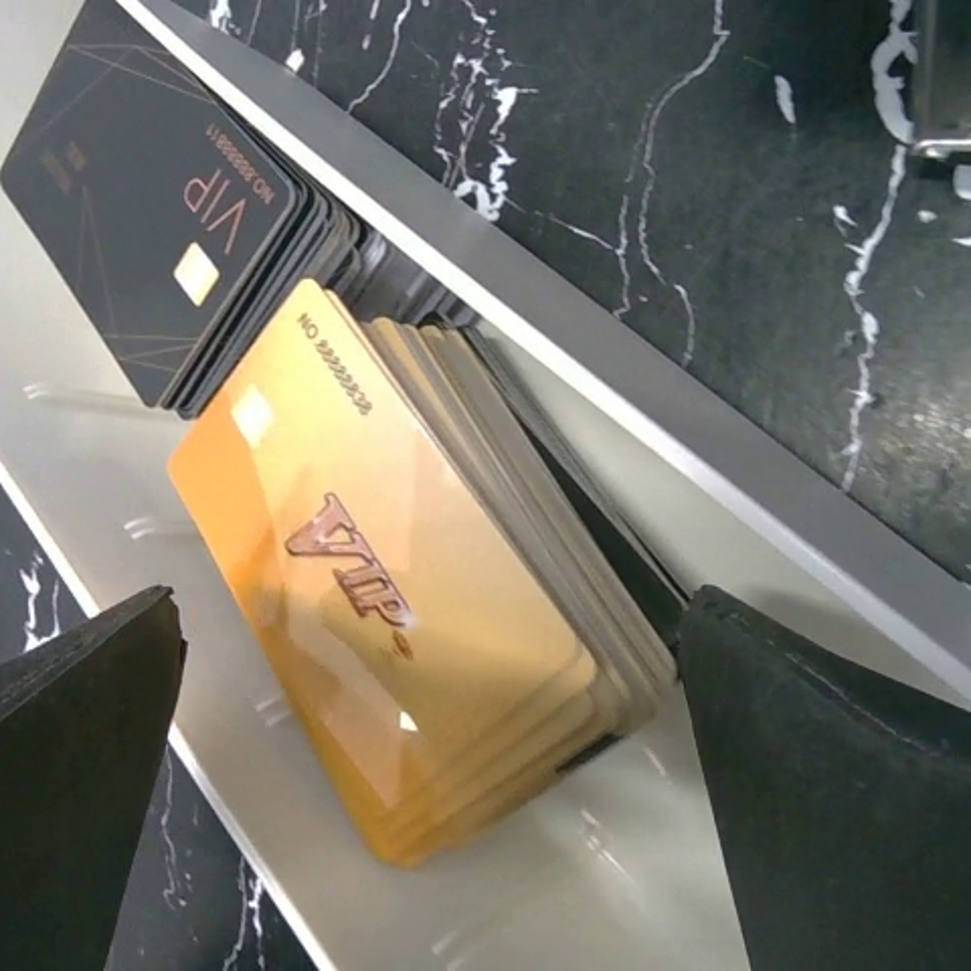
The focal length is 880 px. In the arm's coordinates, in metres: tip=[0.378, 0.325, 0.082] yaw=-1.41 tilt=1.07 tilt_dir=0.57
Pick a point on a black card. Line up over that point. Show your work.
Black card: at (150, 193)
Spot straight below the gripper: (396, 597)
Gap right in the picture ≈ -0.057 m
Gap up in the picture ≈ 0.082 m
Picture right, in the arm's axes = (cos(yaw), sin(yaw)) = (cos(-1.41), sin(-1.41)) = (0.160, -0.987)
Picture up, in the arm's axes = (-sin(yaw), cos(yaw)) = (0.987, 0.160)
Move = gap right * picture right + gap up * picture up = -0.057 * (0.160, -0.987) + 0.082 * (0.987, 0.160) = (0.072, 0.069) m
Goal = tip + move = (0.378, 0.325) + (0.072, 0.069) = (0.450, 0.394) m
Length of the move = sqrt(0.072^2 + 0.069^2) = 0.100 m
Lined up before the move (within 0.02 m)? 0.100 >= 0.02, so no
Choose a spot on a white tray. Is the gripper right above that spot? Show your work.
White tray: at (591, 889)
Spot straight below the gripper: (396, 597)
Gap right in the picture ≈ 0.006 m
Gap up in the picture ≈ -0.066 m
Picture right, in the arm's axes = (cos(yaw), sin(yaw)) = (cos(-1.41), sin(-1.41)) = (0.160, -0.987)
Picture up, in the arm's axes = (-sin(yaw), cos(yaw)) = (0.987, 0.160)
Move = gap right * picture right + gap up * picture up = 0.006 * (0.160, -0.987) + (-0.066) * (0.987, 0.160) = (-0.064, -0.016) m
Goal = tip + move = (0.378, 0.325) + (-0.064, -0.016) = (0.314, 0.309) m
Length of the move = sqrt((-0.064)^2 + (-0.016)^2) = 0.066 m
Lined up (within 0.02 m)? 0.066 >= 0.02, so no
